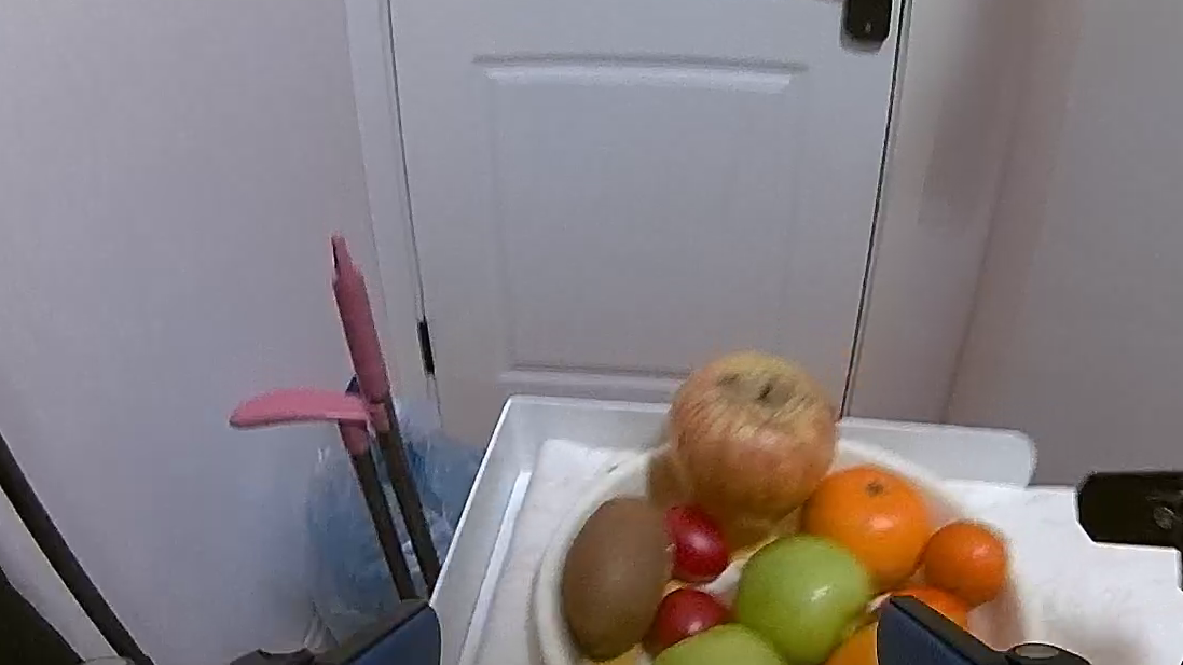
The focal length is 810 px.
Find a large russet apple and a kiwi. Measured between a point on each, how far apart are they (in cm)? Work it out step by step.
Large russet apple: pixel (751, 424), depth ≈ 30.8 cm
Kiwi: pixel (618, 555), depth ≈ 29.8 cm
Difference in the image plane ≈ 7.0 cm
Depth difference = 30.8 - 29.8 = 1.0 cm
Total distance = √(difference in the image plane² + depth difference²) = √(7.0² + 1.0²) = 7.1 cm
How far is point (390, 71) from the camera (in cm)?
109.7
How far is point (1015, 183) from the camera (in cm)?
107.8
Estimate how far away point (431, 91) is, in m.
1.121
